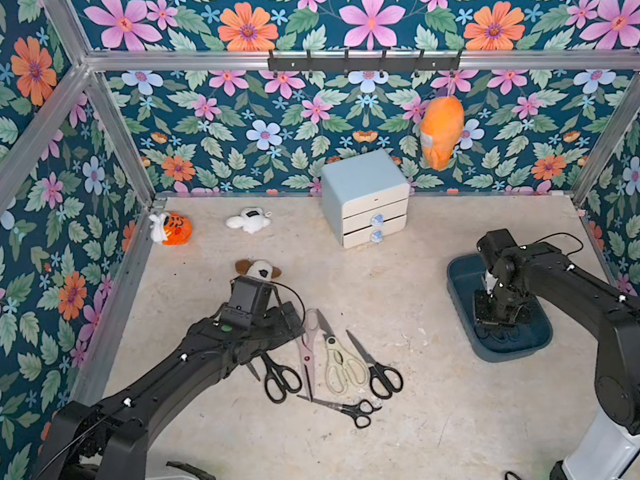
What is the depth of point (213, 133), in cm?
112.2
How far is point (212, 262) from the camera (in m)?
1.094
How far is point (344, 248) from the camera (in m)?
1.107
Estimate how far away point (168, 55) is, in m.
0.957
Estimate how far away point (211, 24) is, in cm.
90.6
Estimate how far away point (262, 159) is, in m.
1.187
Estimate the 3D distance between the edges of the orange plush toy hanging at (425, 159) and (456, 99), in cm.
14.7
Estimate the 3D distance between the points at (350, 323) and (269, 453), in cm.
30.4
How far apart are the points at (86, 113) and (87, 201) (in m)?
0.195
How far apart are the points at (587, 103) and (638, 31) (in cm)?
17.7
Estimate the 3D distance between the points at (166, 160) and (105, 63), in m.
0.286
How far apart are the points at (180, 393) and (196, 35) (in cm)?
72.1
